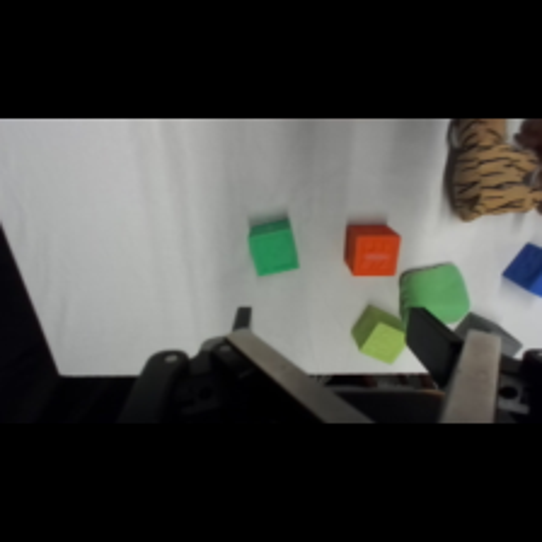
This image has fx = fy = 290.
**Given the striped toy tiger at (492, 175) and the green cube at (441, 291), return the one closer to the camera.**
striped toy tiger

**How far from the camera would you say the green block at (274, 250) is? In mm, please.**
372

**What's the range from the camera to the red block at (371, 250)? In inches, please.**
14.3

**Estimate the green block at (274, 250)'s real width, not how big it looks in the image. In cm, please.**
5.2

